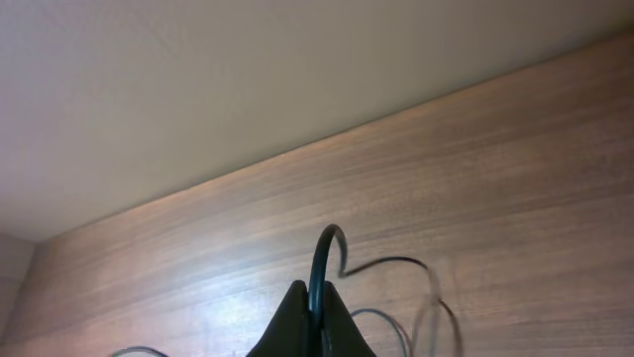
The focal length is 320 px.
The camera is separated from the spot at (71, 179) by 0.717 m.
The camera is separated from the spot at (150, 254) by 0.732 m.
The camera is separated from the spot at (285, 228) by 0.614 m.
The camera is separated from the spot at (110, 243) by 0.808 m.
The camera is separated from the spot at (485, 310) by 0.427 m.
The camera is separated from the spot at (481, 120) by 0.552 m.
